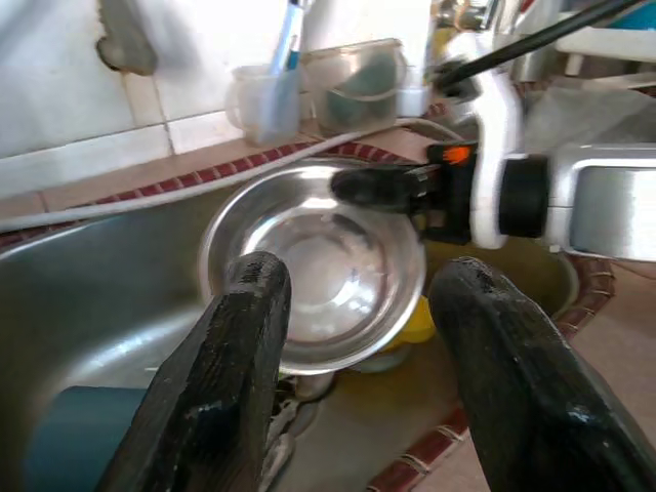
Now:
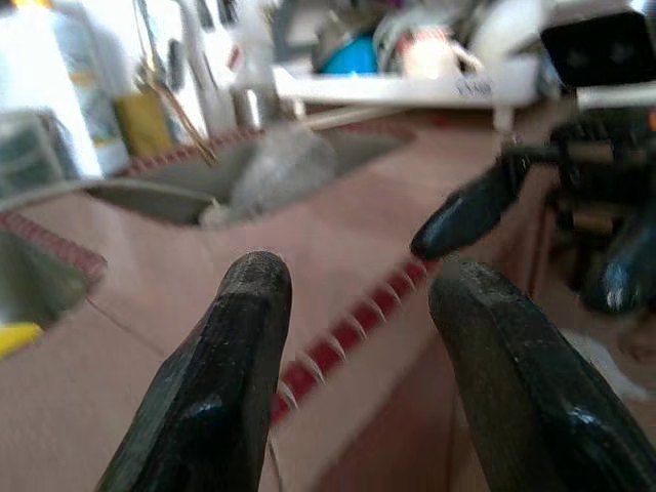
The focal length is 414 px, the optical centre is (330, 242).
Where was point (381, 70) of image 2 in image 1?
out of view
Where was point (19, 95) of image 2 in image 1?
[354, 22]
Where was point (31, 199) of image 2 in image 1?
[375, 132]
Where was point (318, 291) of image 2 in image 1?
out of view
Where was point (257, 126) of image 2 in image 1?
[526, 78]
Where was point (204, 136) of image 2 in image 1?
hidden
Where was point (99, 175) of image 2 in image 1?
[418, 115]
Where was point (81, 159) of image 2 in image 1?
[407, 96]
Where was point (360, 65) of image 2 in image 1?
out of view
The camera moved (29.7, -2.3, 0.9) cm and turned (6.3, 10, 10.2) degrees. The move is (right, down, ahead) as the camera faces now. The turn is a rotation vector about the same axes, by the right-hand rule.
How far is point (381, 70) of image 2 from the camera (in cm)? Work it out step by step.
In image 1: out of view, so can't triangulate
Estimated depth ≈ 74.6 cm
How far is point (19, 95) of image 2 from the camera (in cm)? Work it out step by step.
In image 1: (354, 22)
Lens distortion: small
Corrected for the turn = (354, 22) rotated by (-6.3, -10, -10.2) degrees = (248, 80)
Shift in x = 248 - 19 = 229 px
Pixels from centre = 248 - 330 = -82 px
Depth = (focal length × move right - pixels from centre × move ahead) / shift = (414 × 29.7 - (-82) × 0.9) / 229 = (12295.8 - (-73.8)) / 229 = 12369.6 / 229 = 54.0 cm
